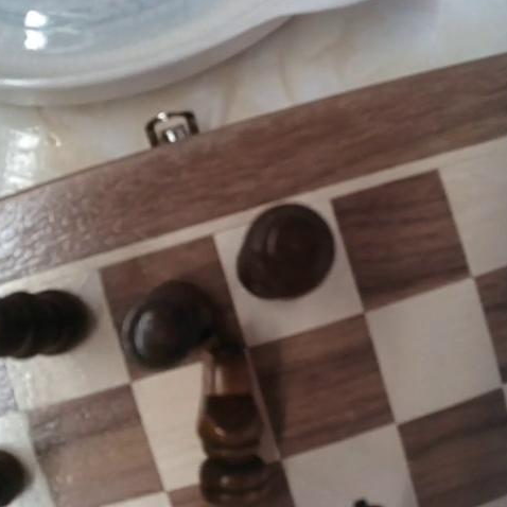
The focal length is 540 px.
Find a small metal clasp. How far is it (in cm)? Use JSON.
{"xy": [179, 125], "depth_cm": 14.9}
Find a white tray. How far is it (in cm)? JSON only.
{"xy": [31, 51], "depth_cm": 15.3}
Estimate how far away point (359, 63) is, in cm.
16.2
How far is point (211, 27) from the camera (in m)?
0.151
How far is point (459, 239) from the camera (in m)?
0.134
